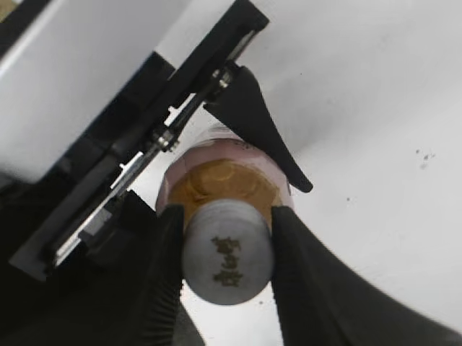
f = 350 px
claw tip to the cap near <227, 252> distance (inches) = 0.8
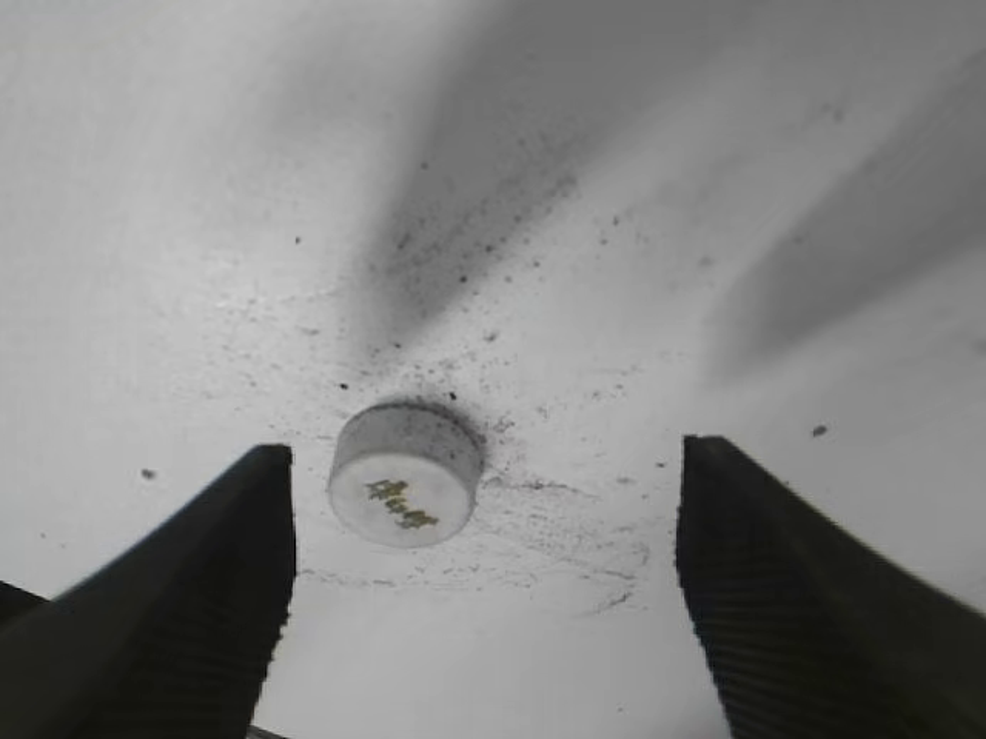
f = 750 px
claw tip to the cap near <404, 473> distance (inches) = 1.0
